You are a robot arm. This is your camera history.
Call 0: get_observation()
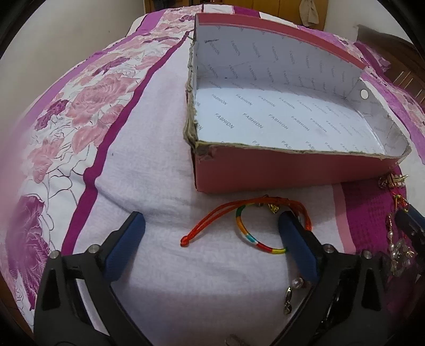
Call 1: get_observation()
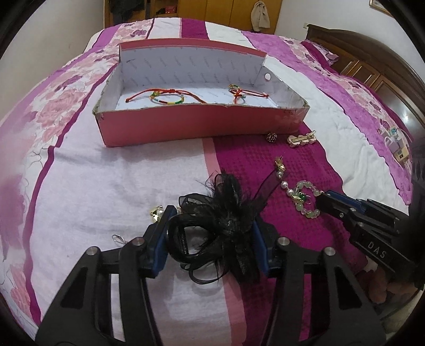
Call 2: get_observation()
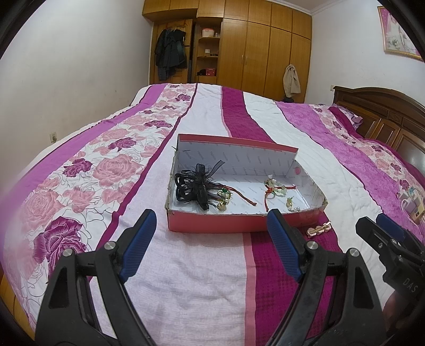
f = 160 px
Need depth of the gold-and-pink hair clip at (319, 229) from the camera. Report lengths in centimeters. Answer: 22.4
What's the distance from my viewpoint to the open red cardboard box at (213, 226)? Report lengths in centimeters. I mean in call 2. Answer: 20.9
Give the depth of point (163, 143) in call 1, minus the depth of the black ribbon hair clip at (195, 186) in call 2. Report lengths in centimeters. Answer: -8.9
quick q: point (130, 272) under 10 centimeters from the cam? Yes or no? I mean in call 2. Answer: Yes.
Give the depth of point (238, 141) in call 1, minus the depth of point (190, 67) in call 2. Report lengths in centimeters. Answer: -237.1
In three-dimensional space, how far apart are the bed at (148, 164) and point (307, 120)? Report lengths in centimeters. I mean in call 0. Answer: 15.6
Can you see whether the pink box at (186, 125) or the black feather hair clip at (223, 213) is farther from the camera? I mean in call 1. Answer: pink box
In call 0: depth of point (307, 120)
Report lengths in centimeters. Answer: 14.2
